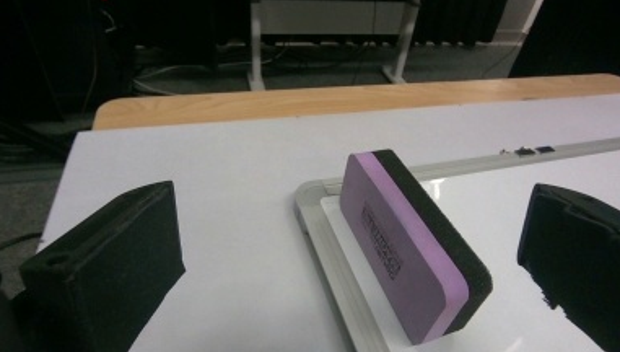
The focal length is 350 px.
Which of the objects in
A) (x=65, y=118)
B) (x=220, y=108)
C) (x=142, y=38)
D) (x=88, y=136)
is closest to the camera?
(x=88, y=136)

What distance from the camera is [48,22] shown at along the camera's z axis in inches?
43.04

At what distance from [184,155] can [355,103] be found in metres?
0.217

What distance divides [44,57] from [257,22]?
0.798m

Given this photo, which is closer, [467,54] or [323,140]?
[323,140]

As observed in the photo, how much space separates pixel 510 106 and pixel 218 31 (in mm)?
1603

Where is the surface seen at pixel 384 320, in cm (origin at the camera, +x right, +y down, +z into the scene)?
(4.1, 7.9, 19.0)

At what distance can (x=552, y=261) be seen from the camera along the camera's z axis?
0.263 feet

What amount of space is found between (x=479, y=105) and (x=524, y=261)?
0.376 m

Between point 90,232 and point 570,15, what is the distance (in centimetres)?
143.4

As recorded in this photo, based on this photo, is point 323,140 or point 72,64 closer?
point 323,140

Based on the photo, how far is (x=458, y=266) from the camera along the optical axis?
6.29 inches

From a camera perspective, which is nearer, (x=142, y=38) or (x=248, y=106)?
(x=248, y=106)

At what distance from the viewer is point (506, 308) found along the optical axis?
7.97 inches

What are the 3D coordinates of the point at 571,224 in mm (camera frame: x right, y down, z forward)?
(57, 10, 75)

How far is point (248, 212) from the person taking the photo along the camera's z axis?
25.6 cm

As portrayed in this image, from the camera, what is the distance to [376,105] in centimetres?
42.5

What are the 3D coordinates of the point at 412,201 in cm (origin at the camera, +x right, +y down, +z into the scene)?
(5.6, 1.4, 19.1)

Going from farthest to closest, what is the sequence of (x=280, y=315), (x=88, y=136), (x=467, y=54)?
1. (x=467, y=54)
2. (x=88, y=136)
3. (x=280, y=315)

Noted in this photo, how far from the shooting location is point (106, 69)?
4.080 ft

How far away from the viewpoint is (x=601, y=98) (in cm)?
46.3

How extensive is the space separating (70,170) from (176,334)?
17.1 cm

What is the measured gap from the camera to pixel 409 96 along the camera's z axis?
0.451 m
